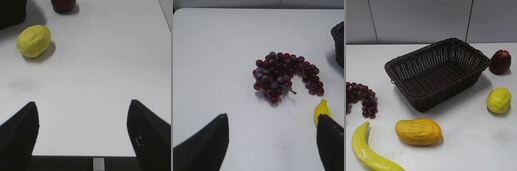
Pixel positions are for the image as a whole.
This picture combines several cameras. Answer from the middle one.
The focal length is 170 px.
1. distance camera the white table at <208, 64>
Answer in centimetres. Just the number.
49.7
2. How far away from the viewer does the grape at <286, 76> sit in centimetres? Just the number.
41.0
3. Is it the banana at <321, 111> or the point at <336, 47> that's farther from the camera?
point at <336, 47>
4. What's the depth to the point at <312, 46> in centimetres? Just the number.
53.0
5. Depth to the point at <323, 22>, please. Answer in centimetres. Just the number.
60.1
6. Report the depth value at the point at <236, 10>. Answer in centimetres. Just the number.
66.2
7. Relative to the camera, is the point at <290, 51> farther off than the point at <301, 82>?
Yep
